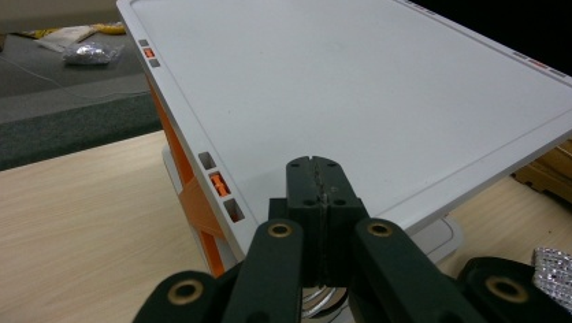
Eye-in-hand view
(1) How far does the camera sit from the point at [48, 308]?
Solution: roughly 22.8 centimetres
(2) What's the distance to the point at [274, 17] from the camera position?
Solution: roughly 22.1 centimetres
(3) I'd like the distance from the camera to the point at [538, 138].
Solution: roughly 14.6 centimetres
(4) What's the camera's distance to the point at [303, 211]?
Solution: roughly 7.5 centimetres
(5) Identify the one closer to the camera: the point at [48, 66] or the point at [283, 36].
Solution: the point at [283, 36]
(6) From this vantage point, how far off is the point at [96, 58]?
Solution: roughly 156.3 centimetres
